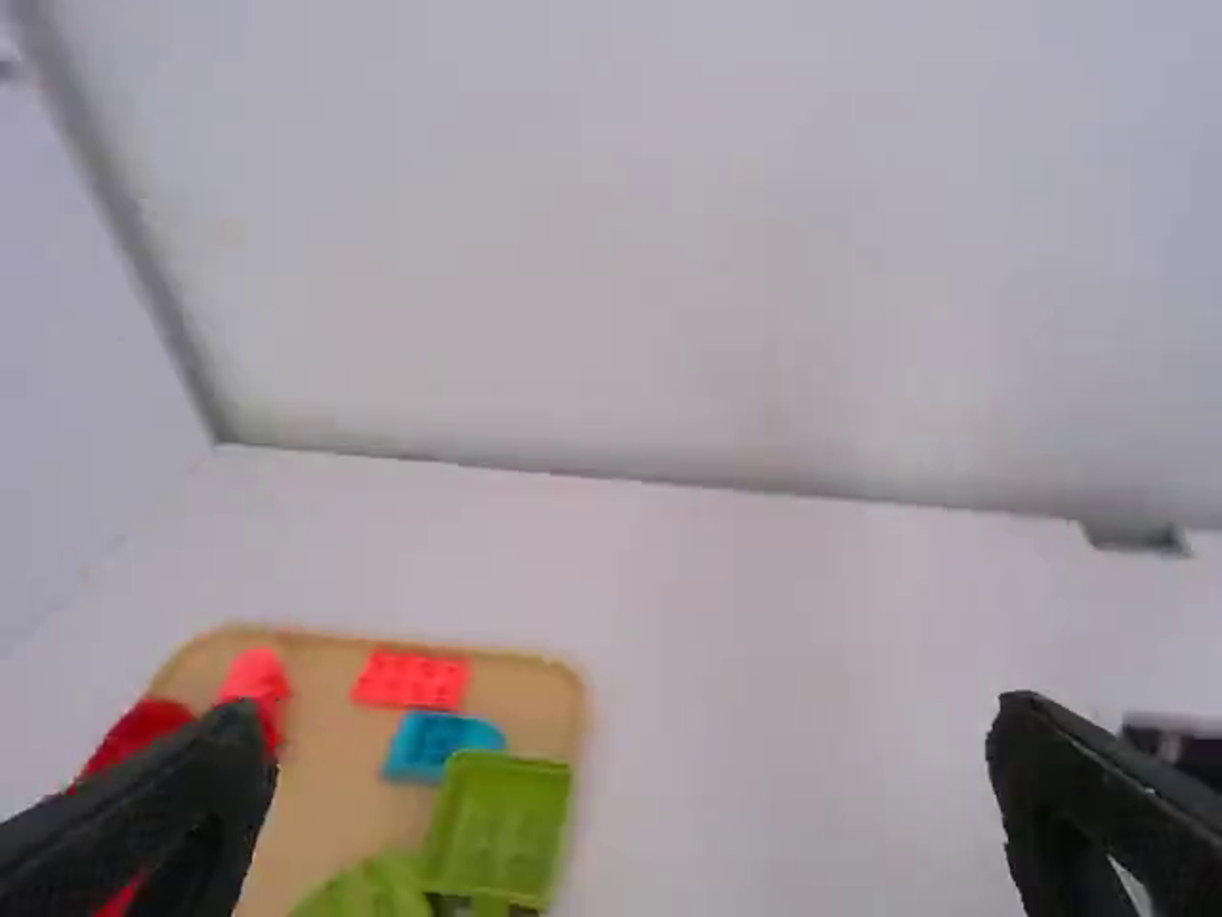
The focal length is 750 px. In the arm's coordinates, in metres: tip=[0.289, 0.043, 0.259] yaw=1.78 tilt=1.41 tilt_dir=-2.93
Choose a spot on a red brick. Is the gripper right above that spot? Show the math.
Red brick: at (411, 677)
Going straight down, the gripper lands: below the picture
Gap right in the picture: about -0.142 m
Gap up in the picture: about 0.238 m
Picture right, in the arm's axes = (cos(yaw), sin(yaw)) = (cos(1.78), sin(1.78)) = (-0.208, 0.978)
Picture up, in the arm's axes = (-sin(yaw), cos(yaw)) = (-0.978, -0.208)
Move = gap right * picture right + gap up * picture up = -0.142 * (-0.208, 0.978) + 0.238 * (-0.978, -0.208) = (-0.203, -0.188) m
New position = tip + move = (0.289, 0.043) + (-0.203, -0.188) = (0.086, -0.145) m
Distance to move = sqrt((-0.203)^2 + (-0.188)^2) = 0.277 m
Lined up (within 0.02 m)? 0.277 >= 0.02, so no
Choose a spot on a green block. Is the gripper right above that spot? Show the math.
Green block: at (501, 828)
Going straight down, the gripper lands: below the picture
Gap right in the picture: about -0.072 m
Gap up in the picture: about 0.136 m
Picture right, in the arm's axes = (cos(yaw), sin(yaw)) = (cos(1.78), sin(1.78)) = (-0.208, 0.978)
Picture up, in the arm's axes = (-sin(yaw), cos(yaw)) = (-0.978, -0.208)
Move = gap right * picture right + gap up * picture up = -0.072 * (-0.208, 0.978) + 0.136 * (-0.978, -0.208) = (-0.118, -0.099) m
New position = tip + move = (0.289, 0.043) + (-0.118, -0.099) = (0.171, -0.056) m
Distance to move = sqrt((-0.118)^2 + (-0.099)^2) = 0.154 m
Lined up (within 0.02 m)? 0.154 >= 0.02, so no
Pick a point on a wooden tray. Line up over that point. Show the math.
Wooden tray: at (316, 824)
Going straight down, the gripper lands: below the picture
Gap right in the picture: about -0.176 m
Gap up in the picture: about 0.153 m
Picture right, in the arm's axes = (cos(yaw), sin(yaw)) = (cos(1.78), sin(1.78)) = (-0.208, 0.978)
Picture up, in the arm's axes = (-sin(yaw), cos(yaw)) = (-0.978, -0.208)
Move = gap right * picture right + gap up * picture up = -0.176 * (-0.208, 0.978) + 0.153 * (-0.978, -0.208) = (-0.113, -0.204) m
New position = tip + move = (0.289, 0.043) + (-0.113, -0.204) = (0.176, -0.161) m
Distance to move = sqrt((-0.113)^2 + (-0.204)^2) = 0.233 m
Lined up already (within 0.02 m)? 0.233 >= 0.02, so no
